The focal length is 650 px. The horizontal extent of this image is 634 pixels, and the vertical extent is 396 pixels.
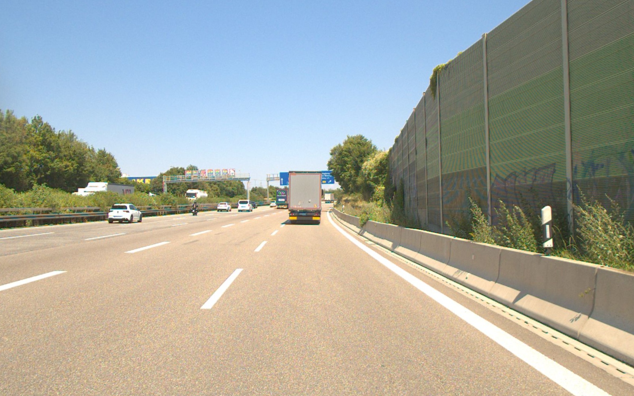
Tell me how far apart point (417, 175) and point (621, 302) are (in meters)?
20.5

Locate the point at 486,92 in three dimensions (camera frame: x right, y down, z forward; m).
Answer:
(4.06, -2.40, 15.57)

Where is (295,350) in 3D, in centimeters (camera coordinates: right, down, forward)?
(-23, 154, 688)

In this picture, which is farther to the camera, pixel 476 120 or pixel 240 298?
pixel 476 120

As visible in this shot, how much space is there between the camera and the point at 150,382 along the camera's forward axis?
5.68 metres

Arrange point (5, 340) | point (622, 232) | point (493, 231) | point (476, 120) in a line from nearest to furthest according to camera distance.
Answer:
point (5, 340) < point (622, 232) < point (493, 231) < point (476, 120)

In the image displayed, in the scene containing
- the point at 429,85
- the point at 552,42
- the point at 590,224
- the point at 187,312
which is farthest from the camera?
the point at 429,85

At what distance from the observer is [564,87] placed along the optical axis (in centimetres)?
1187

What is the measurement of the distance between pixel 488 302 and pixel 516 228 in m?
1.64

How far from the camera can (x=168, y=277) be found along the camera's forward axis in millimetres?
13807

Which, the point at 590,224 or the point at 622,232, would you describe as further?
the point at 590,224

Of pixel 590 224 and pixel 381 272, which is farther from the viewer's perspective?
pixel 381 272

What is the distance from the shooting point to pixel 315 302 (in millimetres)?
10249

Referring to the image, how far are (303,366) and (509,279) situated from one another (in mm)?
5408

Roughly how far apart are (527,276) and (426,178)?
1383cm

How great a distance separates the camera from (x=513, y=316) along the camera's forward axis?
9.11 meters

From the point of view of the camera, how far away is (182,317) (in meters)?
8.91

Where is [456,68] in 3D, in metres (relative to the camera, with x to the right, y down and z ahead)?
(3.85, -3.41, 17.97)

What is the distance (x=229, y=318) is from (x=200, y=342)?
1.50 meters

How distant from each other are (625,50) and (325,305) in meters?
5.90

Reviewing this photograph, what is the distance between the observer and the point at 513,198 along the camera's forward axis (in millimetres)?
14289

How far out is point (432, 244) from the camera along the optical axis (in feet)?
55.0

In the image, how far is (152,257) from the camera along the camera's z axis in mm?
18587
